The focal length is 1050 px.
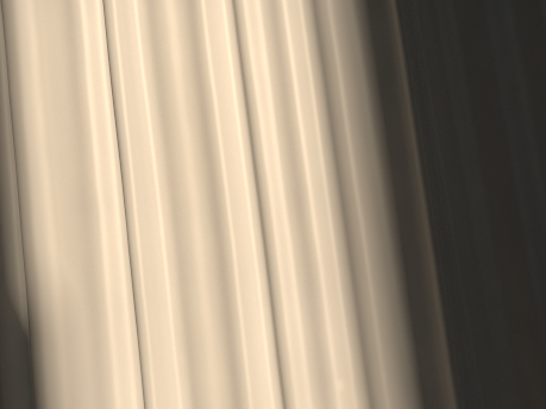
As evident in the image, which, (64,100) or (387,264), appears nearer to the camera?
(387,264)

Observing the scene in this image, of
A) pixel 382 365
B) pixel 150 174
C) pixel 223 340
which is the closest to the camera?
pixel 382 365

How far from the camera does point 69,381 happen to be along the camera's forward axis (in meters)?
4.86

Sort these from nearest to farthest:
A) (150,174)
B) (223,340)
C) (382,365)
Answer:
(382,365) → (223,340) → (150,174)

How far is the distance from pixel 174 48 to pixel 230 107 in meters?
0.41

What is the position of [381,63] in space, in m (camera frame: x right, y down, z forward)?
(0.47, -0.61, 4.70)

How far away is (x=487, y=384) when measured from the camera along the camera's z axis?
423 centimetres

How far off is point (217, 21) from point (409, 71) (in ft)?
3.34

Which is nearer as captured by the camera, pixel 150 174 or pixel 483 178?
pixel 483 178

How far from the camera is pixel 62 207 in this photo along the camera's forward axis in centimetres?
509

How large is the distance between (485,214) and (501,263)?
0.71ft

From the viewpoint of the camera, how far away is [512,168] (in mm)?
4340

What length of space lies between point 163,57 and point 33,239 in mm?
1067

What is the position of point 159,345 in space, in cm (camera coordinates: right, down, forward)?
(-52, 64, 471)

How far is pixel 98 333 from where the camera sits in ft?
15.9

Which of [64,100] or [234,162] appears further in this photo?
[64,100]

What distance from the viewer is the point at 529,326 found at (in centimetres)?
419

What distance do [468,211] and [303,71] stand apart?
1000mm

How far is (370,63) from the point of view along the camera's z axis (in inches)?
186

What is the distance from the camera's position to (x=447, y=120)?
4.51m

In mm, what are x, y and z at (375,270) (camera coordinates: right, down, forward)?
(433, 282, 4447)

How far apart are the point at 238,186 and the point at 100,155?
2.42ft

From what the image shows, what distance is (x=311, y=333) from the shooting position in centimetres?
451
